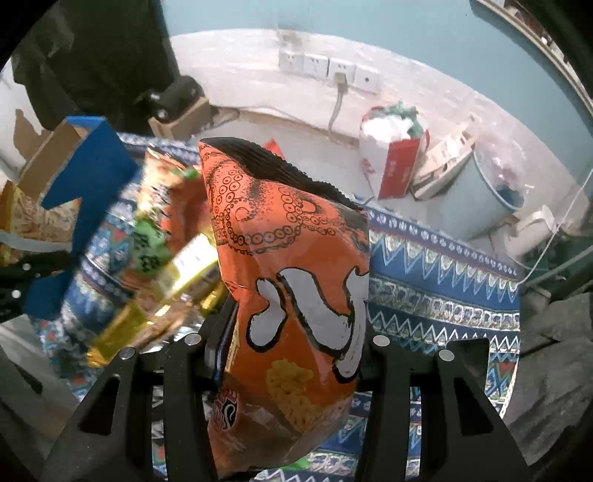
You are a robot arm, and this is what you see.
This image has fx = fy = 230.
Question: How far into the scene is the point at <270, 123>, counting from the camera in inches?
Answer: Seen from the camera, the point at <270, 123> lies at a depth of 33.9 inches.

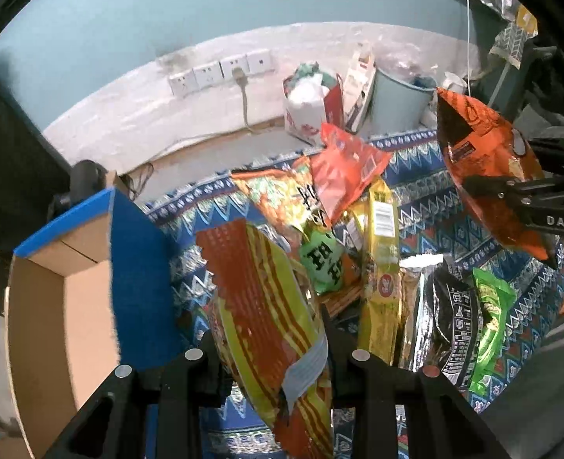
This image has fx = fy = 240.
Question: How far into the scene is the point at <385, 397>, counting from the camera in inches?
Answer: Seen from the camera, the point at <385, 397> lies at a depth of 2.0 inches.

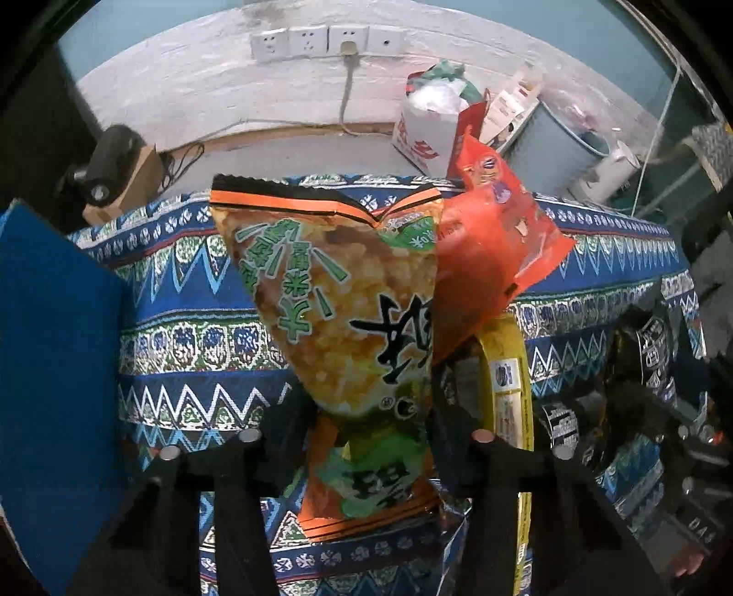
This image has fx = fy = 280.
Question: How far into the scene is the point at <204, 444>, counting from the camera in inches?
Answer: Seen from the camera, the point at <204, 444> lies at a depth of 4.4 inches.

